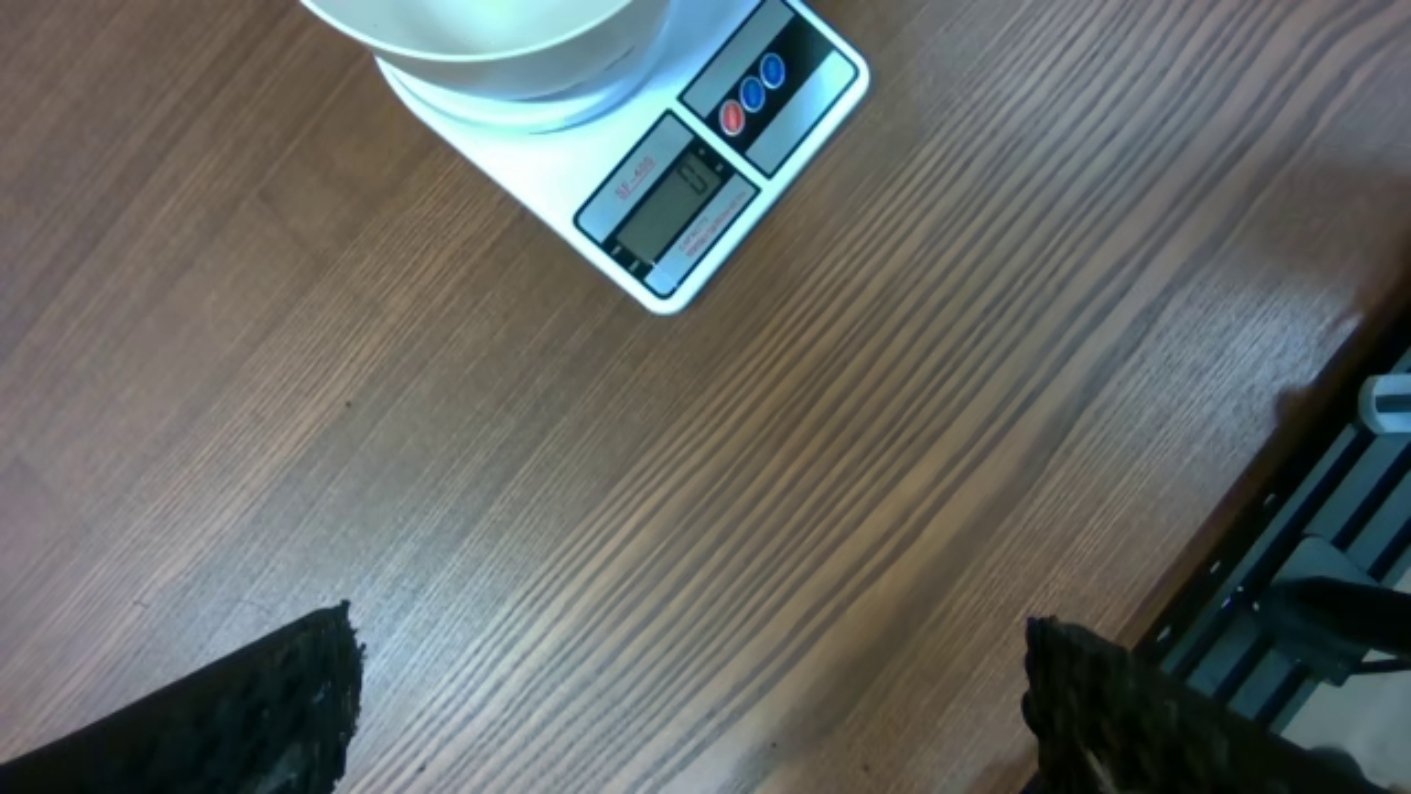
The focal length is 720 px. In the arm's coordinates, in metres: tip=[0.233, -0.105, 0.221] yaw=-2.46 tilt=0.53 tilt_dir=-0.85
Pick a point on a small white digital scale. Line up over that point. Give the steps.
Small white digital scale: pixel (649, 157)
Where the gripper would land: (717, 507)
Offset right in the picture ~ -0.032 m
Offset up in the picture ~ 0.156 m
Picture right, in the arm's axes = (cos(yaw), sin(yaw)) = (cos(-2.46), sin(-2.46)) = (-0.777, -0.630)
Picture up, in the arm's axes = (-sin(yaw), cos(yaw)) = (0.630, -0.777)
Move = offset right * picture right + offset up * picture up = -0.032 * (-0.777, -0.630) + 0.156 * (0.630, -0.777) = (0.123, -0.101) m
Target = tip + move = (0.233, -0.105) + (0.123, -0.101) = (0.356, -0.206) m
Length of the move = sqrt(0.123**2 + (-0.101)**2) = 0.159 m
Lined up to begin with (within 0.02 m)? 0.159 >= 0.02, so no
